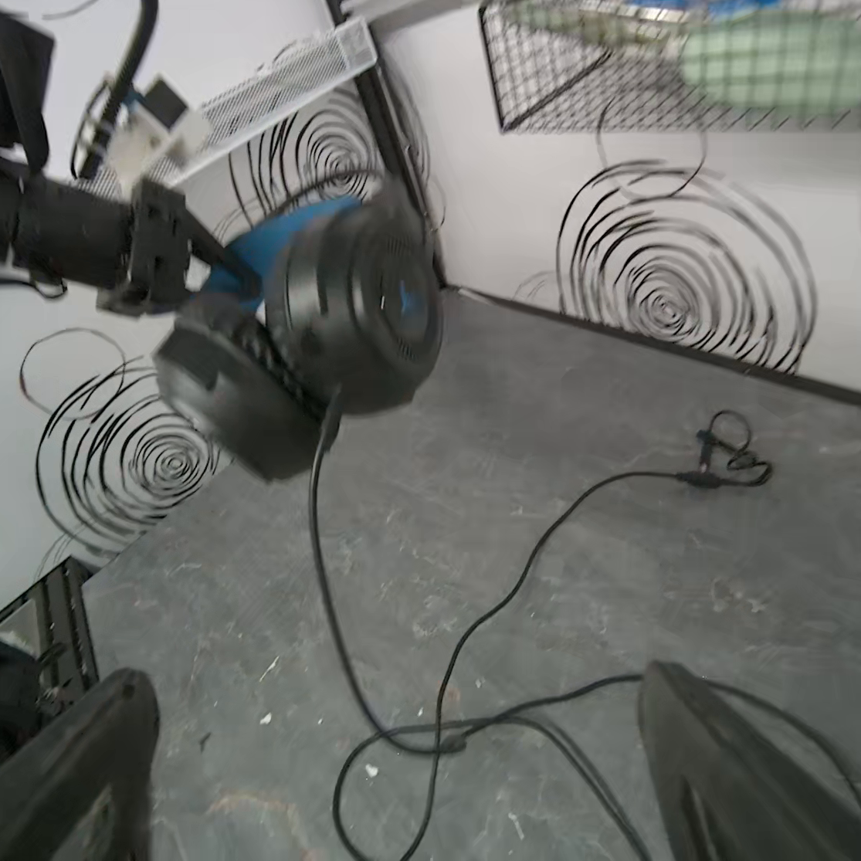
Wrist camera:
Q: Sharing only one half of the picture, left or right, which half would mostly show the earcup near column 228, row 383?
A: left
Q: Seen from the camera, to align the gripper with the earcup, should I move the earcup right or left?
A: right
